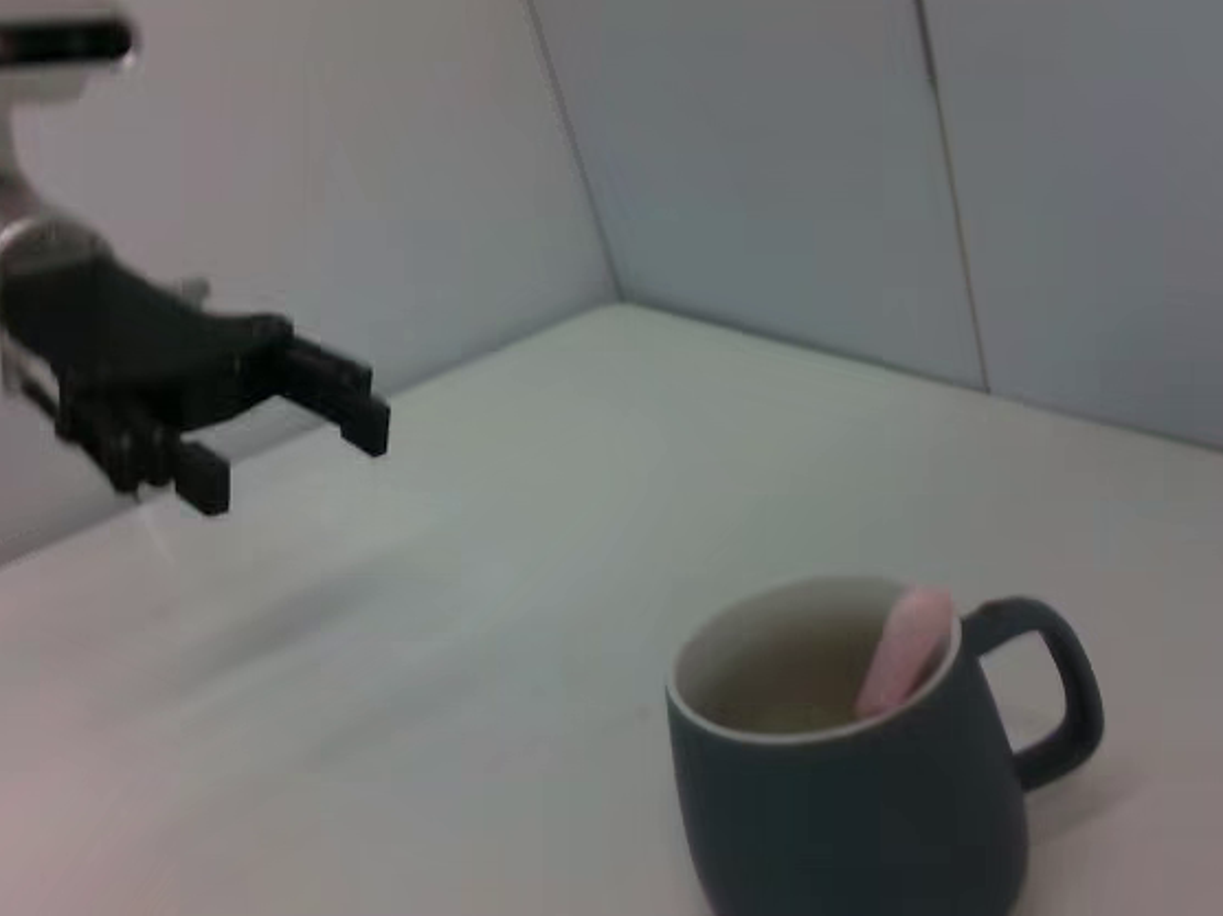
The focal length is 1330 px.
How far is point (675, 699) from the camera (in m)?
0.345
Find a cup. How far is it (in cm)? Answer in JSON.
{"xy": [857, 849], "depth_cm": 32.7}
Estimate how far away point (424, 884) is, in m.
0.446
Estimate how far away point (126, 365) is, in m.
0.486
